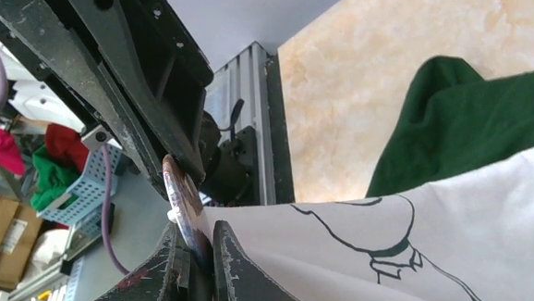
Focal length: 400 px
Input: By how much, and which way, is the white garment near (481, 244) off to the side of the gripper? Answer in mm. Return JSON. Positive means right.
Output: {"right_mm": 190}
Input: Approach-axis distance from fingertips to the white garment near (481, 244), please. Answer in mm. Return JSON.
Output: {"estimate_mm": 59}
